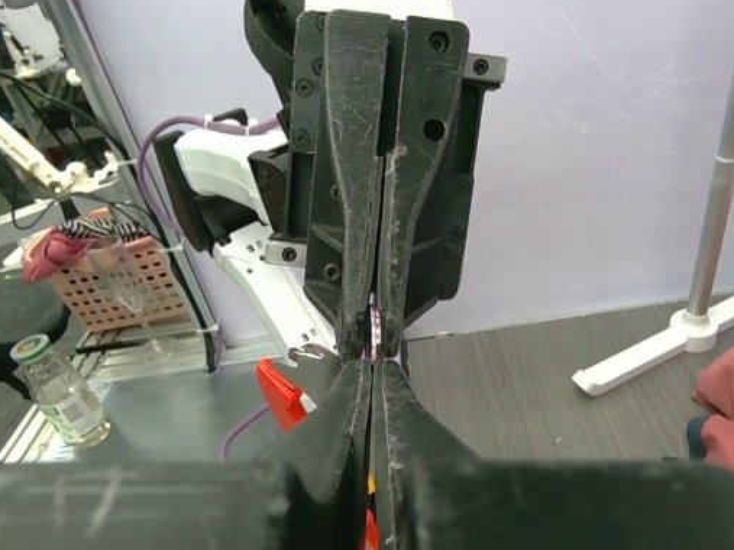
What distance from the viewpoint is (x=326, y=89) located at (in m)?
0.191

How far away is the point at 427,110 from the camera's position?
18.9 centimetres

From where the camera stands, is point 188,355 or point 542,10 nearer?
point 542,10

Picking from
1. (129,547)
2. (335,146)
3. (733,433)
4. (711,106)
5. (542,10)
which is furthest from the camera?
(711,106)

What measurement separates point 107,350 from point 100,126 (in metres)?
0.433

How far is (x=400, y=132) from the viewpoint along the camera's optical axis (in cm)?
18.5

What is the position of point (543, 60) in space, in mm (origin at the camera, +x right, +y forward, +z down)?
(215, 694, -260)

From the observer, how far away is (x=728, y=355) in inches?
23.56

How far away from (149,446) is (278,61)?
648 mm

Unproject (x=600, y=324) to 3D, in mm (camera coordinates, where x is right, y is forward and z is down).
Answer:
(329, 791, 71)

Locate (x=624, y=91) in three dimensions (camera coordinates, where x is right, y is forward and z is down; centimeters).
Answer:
(32.3, 71.1, -22.9)

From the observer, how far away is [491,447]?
0.650 meters

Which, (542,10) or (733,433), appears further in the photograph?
(542,10)

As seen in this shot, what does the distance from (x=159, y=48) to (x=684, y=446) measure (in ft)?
2.436

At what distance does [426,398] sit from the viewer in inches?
29.24

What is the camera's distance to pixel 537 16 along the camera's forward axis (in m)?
0.669

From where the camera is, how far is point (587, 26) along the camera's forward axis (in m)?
0.673

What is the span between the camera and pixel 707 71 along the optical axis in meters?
0.695

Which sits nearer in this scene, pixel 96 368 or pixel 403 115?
pixel 403 115

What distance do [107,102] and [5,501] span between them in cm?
76.1

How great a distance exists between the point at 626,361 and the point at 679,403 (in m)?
0.077

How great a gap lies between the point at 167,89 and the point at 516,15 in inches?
16.69

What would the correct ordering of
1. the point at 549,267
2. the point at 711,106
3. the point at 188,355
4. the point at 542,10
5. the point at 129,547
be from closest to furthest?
the point at 129,547, the point at 542,10, the point at 711,106, the point at 549,267, the point at 188,355
